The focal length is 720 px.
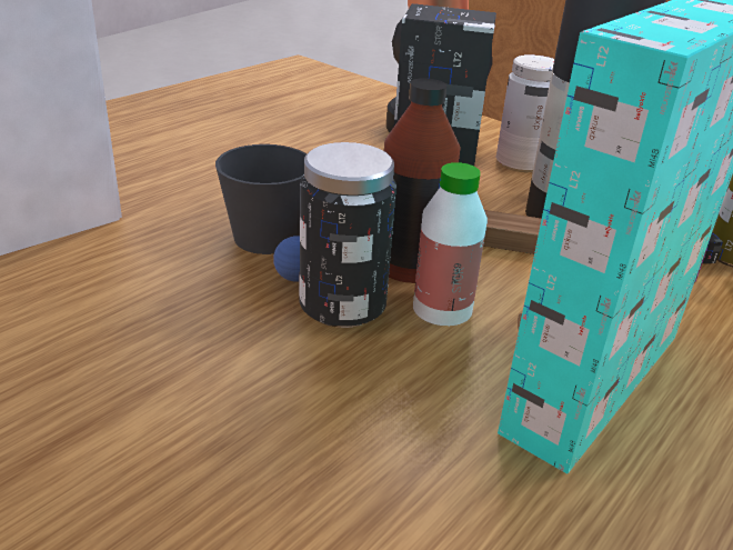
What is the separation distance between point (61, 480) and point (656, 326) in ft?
1.338

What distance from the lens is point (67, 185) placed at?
66.1 cm

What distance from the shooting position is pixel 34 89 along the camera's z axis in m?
0.604

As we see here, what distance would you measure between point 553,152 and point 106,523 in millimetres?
512

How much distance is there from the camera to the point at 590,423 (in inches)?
18.11

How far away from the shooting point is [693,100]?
1.161 ft

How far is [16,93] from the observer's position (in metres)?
0.596

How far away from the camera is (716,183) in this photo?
0.483 m

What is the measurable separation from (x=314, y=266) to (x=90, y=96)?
0.266 meters

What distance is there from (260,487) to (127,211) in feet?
1.261

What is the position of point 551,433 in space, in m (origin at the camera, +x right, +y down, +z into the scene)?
(0.119, 0.102, 0.460)

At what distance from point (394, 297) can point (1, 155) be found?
351mm

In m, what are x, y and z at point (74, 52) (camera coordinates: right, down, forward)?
(-0.246, -0.188, 0.612)

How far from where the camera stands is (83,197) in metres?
0.677

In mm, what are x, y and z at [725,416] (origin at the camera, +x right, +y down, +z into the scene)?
(263, 103, 520)

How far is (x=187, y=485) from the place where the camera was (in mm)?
445

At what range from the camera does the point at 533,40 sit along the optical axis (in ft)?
4.157
